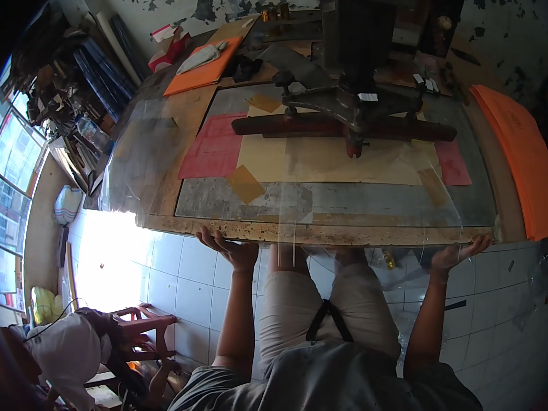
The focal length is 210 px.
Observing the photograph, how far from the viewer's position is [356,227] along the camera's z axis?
356mm

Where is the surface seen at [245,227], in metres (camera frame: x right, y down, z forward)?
(-0.054, 0.041, 0.396)

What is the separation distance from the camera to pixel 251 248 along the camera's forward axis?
0.483 metres

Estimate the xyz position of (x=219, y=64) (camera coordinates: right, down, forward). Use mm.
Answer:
(-205, -490, 601)

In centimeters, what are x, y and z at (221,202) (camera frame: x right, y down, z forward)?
(-10.8, -0.6, 42.2)

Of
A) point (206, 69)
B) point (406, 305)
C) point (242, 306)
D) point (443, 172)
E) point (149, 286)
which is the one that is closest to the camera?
point (443, 172)

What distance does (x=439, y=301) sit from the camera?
1.179 ft

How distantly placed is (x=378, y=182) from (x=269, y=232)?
0.228 meters

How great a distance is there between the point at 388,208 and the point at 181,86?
72.8cm

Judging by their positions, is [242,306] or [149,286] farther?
[149,286]

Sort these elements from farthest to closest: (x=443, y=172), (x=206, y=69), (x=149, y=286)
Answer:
(x=149, y=286) > (x=206, y=69) > (x=443, y=172)

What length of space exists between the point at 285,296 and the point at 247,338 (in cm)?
16.5

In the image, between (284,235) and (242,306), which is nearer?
(284,235)

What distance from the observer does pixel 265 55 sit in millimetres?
378

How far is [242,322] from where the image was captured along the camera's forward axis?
445mm

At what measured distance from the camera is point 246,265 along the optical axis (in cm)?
48.2

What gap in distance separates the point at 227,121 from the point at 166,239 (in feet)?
4.235

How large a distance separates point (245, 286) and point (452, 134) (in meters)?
0.601

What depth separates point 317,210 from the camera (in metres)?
0.378

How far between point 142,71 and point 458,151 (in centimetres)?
238.0

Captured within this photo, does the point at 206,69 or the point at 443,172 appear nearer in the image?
the point at 443,172

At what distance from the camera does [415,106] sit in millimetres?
285

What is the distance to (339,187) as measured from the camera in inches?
15.01
